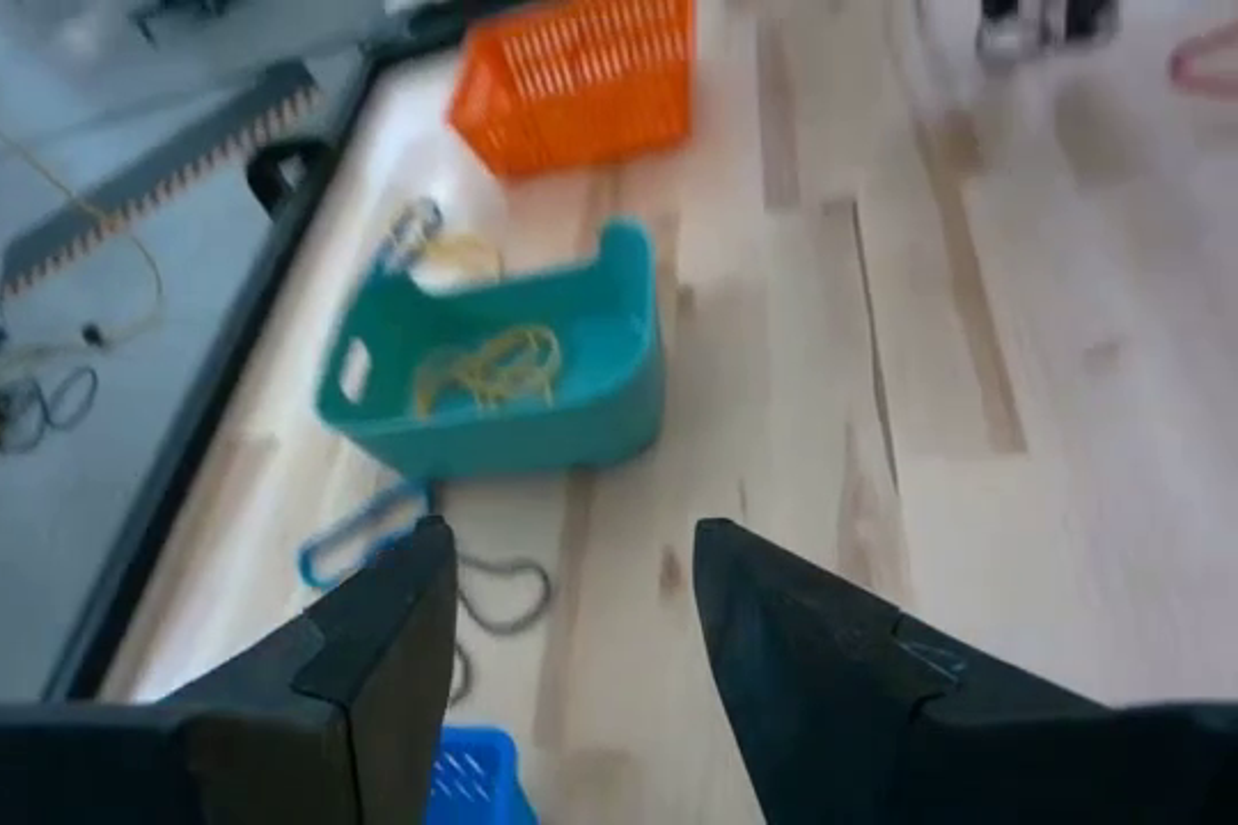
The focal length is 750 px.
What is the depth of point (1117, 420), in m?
0.258
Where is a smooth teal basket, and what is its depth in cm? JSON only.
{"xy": [583, 427], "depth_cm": 29.5}
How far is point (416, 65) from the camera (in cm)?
63.8
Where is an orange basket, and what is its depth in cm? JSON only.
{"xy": [574, 92], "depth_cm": 41.8}
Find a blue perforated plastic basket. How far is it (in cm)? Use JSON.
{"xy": [487, 764], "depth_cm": 22.4}
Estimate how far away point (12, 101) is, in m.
4.376
